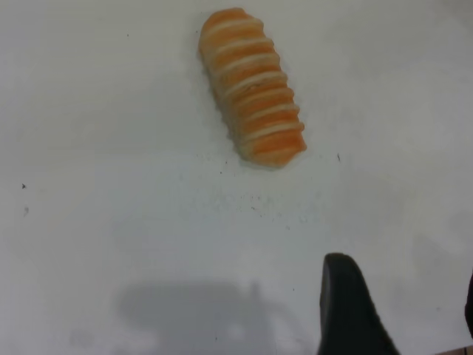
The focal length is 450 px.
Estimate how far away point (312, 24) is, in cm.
44.6
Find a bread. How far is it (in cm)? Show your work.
Location: (253, 95)
Opposite edges: (218, 101), (285, 74)
Size in pixels = √((285 - 218)² + (101 - 74)²) = 72 px
Real size ≈ 6.3 cm
Distance from the camera = focal length × real size / size in pixels = 450 × 6.3 / 72 = 39.4 cm
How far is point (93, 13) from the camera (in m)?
0.423
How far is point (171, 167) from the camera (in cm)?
39.6
